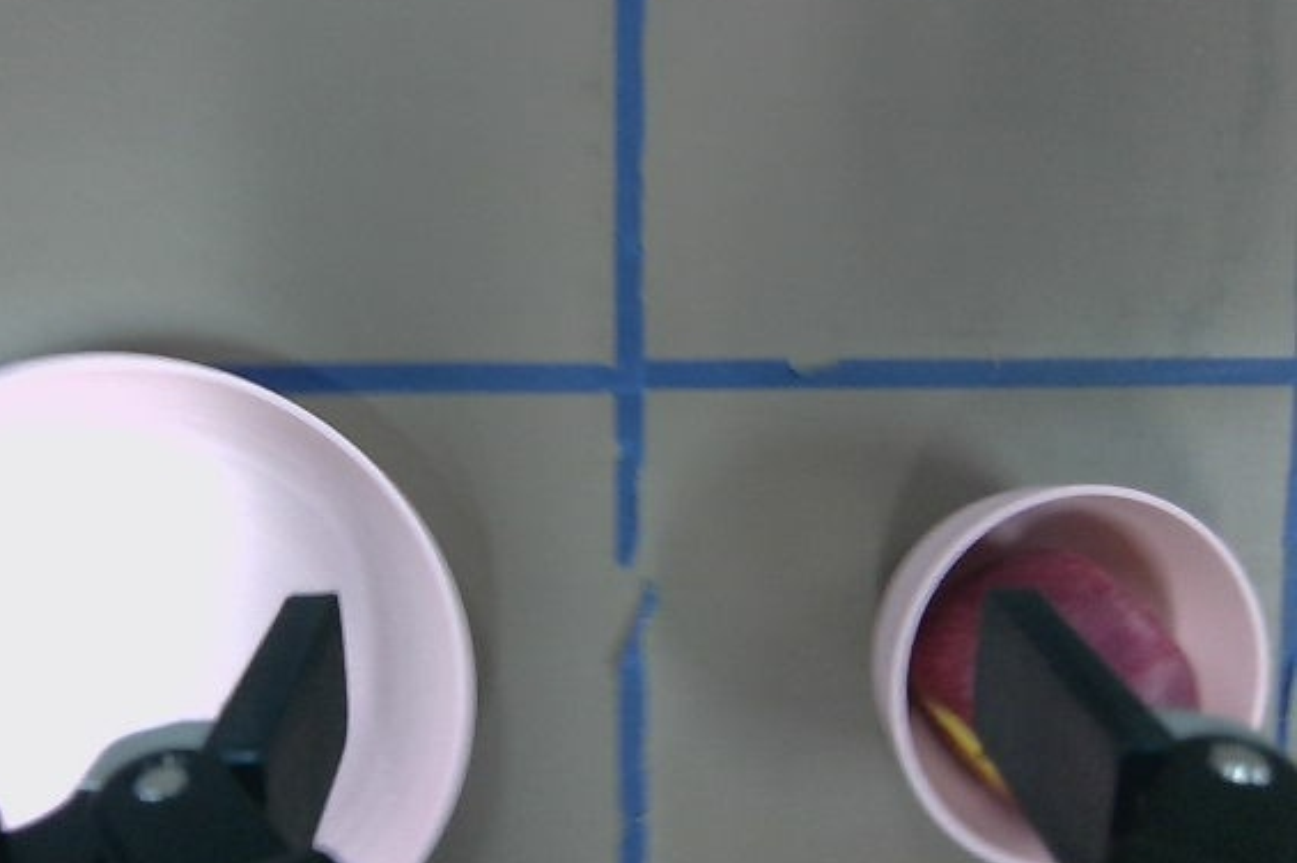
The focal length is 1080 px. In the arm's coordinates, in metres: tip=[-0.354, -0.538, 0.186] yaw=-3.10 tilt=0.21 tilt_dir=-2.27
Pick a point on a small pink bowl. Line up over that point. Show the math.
Small pink bowl: at (1151, 542)
Spot straight below the gripper: (545, 456)
Error right in the image ~ 0.192 m
Error up in the image ~ -0.030 m
Image right, in the arm's axes = (cos(yaw), sin(yaw)) = (cos(-3.10), sin(-3.10)) = (-0.999, -0.042)
Image up, in the arm's axes = (-sin(yaw), cos(yaw)) = (0.042, -0.999)
Move = error right * image right + error up * image up = 0.192 * (-0.999, -0.042) + (-0.030) * (0.042, -0.999) = (-0.193, 0.022) m
Target = tip + move = (-0.354, -0.538) + (-0.193, 0.022) = (-0.547, -0.516) m
Distance to move = sqrt((-0.193)**2 + 0.022**2) = 0.194 m
Lined up before moving (within 0.02 m)? 0.194 >= 0.02, so no
